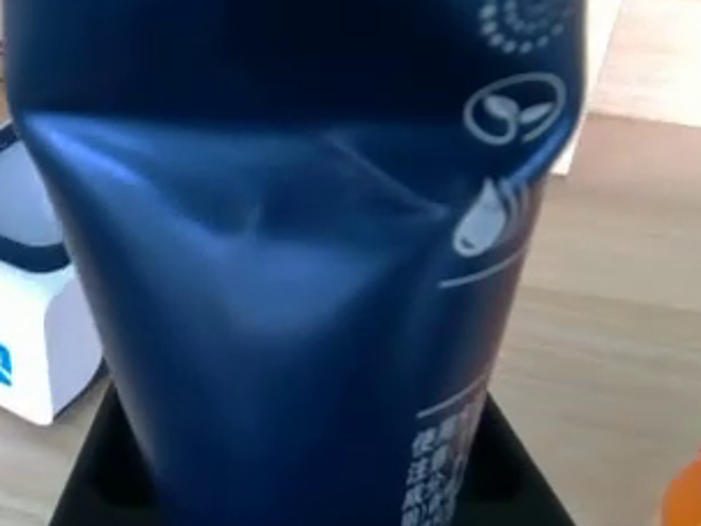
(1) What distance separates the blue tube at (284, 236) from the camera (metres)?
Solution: about 0.049 metres
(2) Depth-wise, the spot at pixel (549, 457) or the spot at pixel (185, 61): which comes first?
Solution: the spot at pixel (185, 61)
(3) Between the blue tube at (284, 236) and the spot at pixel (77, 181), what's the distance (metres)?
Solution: about 0.015 metres
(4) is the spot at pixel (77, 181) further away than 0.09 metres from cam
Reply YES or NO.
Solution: NO
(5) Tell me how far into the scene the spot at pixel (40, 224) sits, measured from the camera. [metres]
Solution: about 0.261 metres
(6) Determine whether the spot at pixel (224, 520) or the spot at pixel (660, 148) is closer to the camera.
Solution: the spot at pixel (224, 520)
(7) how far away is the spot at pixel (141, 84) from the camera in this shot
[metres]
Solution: about 0.047 metres
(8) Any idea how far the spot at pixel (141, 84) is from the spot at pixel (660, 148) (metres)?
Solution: about 0.481 metres
